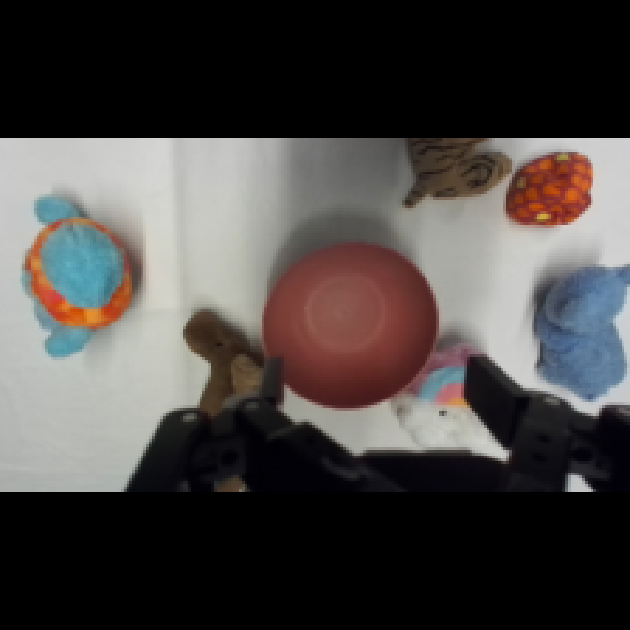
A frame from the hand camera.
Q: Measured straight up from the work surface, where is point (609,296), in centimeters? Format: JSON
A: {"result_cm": 7.3}
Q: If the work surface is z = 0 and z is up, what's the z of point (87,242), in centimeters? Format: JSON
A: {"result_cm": 5.4}
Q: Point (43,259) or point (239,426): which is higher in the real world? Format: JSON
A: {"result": "point (239,426)"}
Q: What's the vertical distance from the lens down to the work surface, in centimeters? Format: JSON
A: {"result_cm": 38.0}
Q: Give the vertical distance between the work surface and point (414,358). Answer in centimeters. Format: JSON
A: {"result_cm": 5.0}
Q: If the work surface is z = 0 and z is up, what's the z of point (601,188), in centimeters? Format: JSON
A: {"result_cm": 0.0}
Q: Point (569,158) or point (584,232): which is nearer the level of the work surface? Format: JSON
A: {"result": "point (584,232)"}
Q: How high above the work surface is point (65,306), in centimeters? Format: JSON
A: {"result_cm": 5.7}
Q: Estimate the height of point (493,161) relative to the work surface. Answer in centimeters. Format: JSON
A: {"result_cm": 7.2}
